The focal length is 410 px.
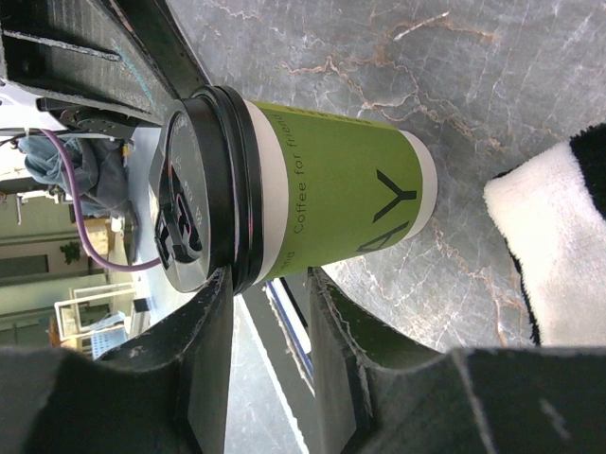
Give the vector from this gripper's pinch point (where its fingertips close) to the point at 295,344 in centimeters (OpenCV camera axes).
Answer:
(0.5, 7.6, 17.4)

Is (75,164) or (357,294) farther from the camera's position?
(75,164)

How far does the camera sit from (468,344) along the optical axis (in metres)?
0.198

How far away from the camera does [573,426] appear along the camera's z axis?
32mm

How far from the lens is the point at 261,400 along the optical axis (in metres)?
0.385

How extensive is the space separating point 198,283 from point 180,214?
31 millimetres

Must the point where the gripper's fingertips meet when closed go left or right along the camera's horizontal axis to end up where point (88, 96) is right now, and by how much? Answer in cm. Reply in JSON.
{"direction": "left", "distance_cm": 8.8}

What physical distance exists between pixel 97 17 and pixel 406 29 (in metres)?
0.147

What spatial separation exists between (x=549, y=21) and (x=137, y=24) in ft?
0.549

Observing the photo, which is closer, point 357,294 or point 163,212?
point 163,212

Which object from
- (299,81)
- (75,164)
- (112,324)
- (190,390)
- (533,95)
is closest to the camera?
(190,390)

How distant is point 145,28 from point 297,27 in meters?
0.139

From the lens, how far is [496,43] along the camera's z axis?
0.572 ft

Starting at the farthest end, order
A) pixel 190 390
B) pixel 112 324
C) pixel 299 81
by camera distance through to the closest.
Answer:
pixel 112 324
pixel 299 81
pixel 190 390

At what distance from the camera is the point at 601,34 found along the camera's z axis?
0.145 meters

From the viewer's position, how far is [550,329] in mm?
148

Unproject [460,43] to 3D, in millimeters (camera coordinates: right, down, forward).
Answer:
(70, -82, 188)

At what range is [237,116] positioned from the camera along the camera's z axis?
137 mm

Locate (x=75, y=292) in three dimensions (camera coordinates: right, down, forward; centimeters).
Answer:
(-266.4, 77.1, 460.3)

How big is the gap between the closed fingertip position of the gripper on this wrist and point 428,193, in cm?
8.9

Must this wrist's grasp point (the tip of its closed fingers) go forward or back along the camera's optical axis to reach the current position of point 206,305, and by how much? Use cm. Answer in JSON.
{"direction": "back", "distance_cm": 4.8}

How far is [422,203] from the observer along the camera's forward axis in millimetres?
192

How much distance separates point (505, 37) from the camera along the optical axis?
17.1cm

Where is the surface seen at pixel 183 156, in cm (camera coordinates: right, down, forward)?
(-4.5, -2.7, 15.1)

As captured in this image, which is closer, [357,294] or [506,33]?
[506,33]

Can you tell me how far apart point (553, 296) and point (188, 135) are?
0.140 meters
